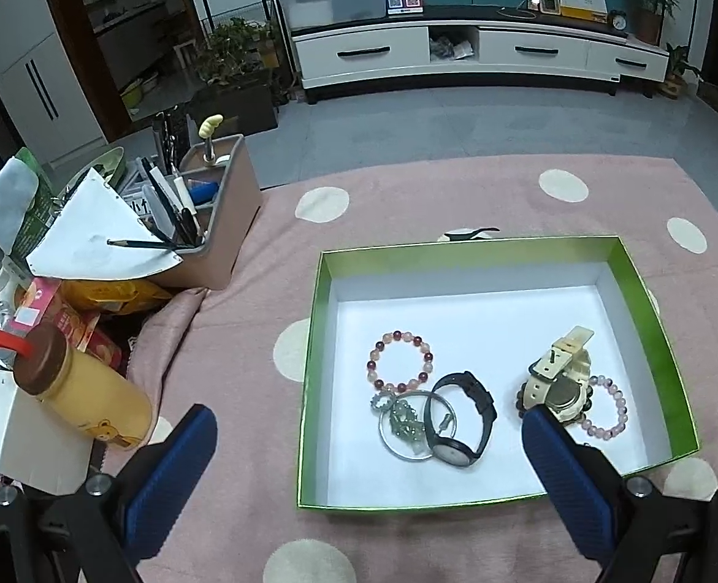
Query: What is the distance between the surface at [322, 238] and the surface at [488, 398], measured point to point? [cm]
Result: approximately 26.1 cm
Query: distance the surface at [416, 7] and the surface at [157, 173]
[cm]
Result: approximately 161.5 cm
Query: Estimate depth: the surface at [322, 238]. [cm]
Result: approximately 43.5 cm
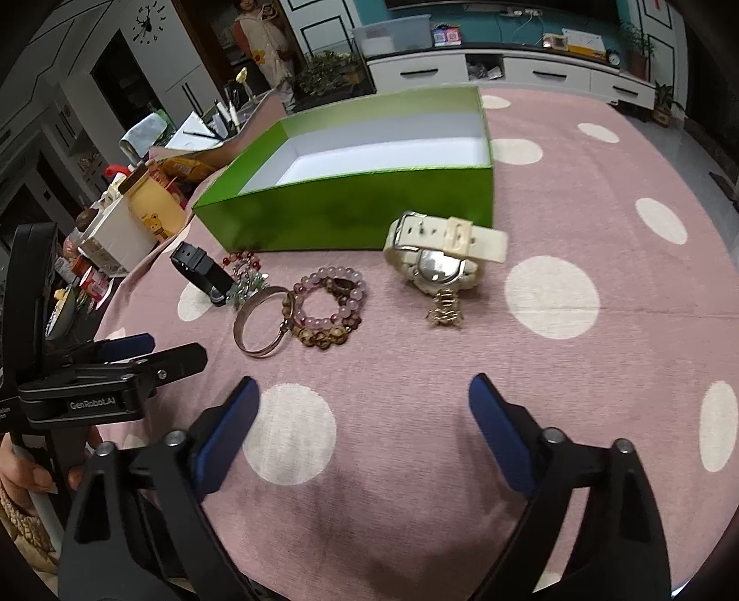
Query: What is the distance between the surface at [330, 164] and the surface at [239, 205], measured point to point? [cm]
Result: approximately 16.8 cm
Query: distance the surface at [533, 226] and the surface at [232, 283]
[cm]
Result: approximately 26.7 cm
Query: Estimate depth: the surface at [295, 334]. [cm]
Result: approximately 20.3 cm
